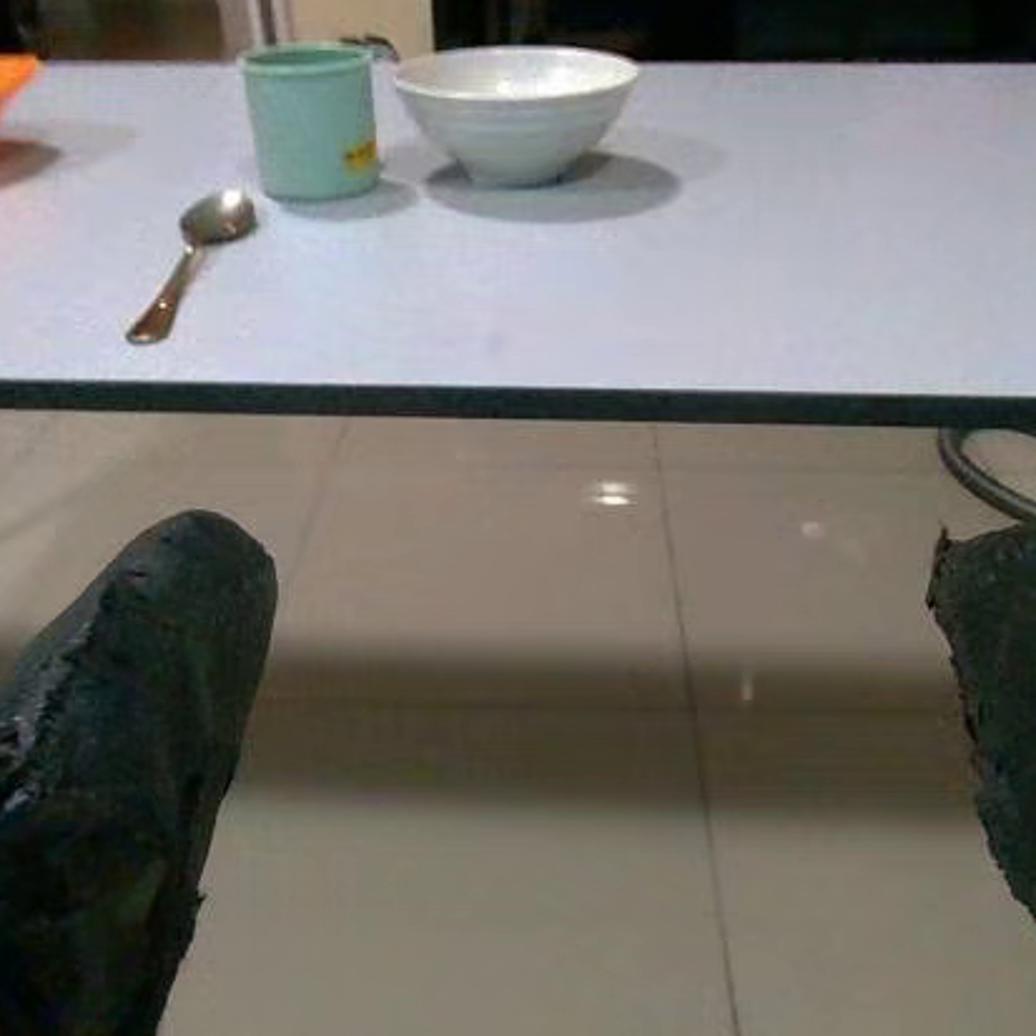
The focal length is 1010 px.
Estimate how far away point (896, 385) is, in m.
0.399
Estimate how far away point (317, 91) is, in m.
0.542
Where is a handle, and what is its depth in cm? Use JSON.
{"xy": [149, 329], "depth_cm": 44.5}
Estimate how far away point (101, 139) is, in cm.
70.4
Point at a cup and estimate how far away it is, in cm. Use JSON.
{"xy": [312, 104], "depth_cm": 54.4}
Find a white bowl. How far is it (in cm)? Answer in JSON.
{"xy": [512, 134], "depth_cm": 53.2}
